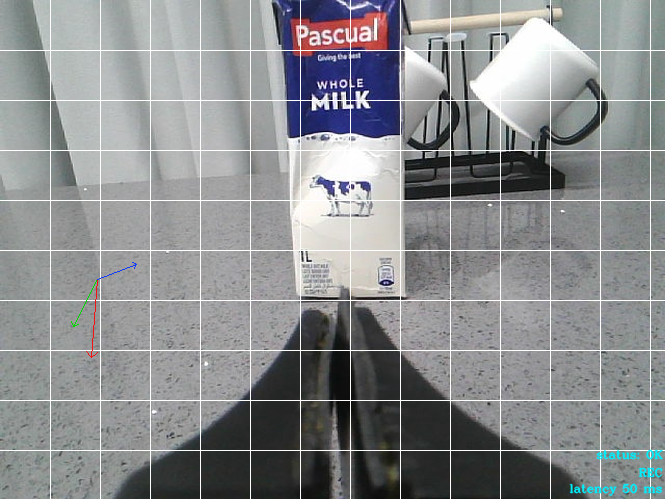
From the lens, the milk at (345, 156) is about 314 mm away.
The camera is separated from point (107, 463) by 229 mm.
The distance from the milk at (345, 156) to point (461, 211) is 232 mm.
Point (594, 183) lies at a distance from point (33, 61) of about 717 mm.
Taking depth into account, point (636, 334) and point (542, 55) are 292 mm apart.
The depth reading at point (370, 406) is 72 mm.
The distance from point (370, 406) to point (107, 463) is 204 mm.
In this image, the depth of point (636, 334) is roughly 292 mm.
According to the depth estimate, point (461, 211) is 510 mm from the camera.
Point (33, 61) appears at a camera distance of 688 mm.
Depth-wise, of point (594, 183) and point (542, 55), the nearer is point (542, 55).
